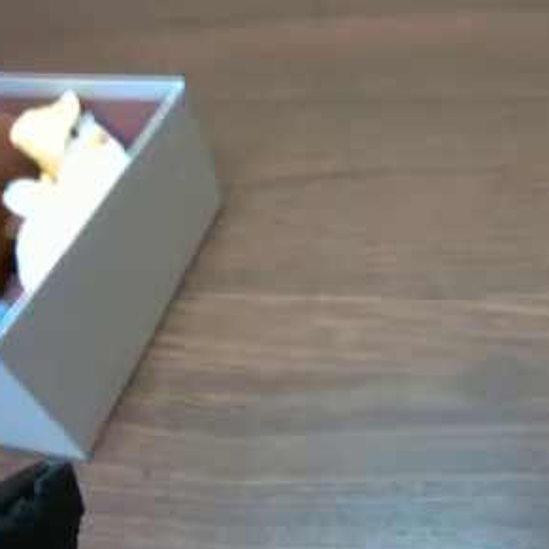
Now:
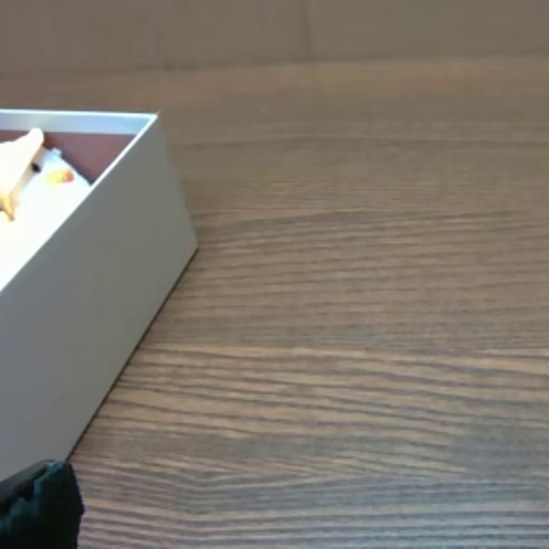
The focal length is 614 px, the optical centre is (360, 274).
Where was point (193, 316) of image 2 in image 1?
[224, 267]
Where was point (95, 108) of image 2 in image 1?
[112, 69]
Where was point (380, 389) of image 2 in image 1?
[394, 331]
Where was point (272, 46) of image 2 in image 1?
[281, 3]
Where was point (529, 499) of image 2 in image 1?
[526, 423]
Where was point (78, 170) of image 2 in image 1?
[111, 133]
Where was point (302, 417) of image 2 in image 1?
[326, 357]
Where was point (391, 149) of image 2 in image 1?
[400, 107]
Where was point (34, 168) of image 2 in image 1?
[73, 134]
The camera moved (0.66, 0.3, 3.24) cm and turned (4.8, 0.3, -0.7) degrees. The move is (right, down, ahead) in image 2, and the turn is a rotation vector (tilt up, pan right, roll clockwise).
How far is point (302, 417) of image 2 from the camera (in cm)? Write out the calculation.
In image 1: (326, 357)
Lens distortion: small
With the camera's turn undone = (326, 357) rotated by (-4.8, -0.3, 0.7) degrees = (321, 410)
Parallax in x = 321 − 302 = 19 px
Pixels from centre = 321 − 360 = -39 px
Depth = (focal length × move right − pixels from centre × move ahead) ÷ parallax = (614 × 0.66 − (-39) × 3.24) ÷ 19 = (405.24 − (-126.36)) ÷ 19 = 531.6 ÷ 19 = 28.0 cm
